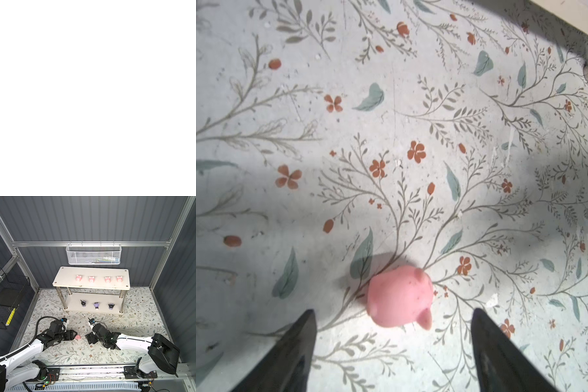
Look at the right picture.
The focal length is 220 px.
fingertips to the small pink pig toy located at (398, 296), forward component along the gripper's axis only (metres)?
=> around 0.028 meters
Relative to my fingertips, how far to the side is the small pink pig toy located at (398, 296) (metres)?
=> right 0.004 meters
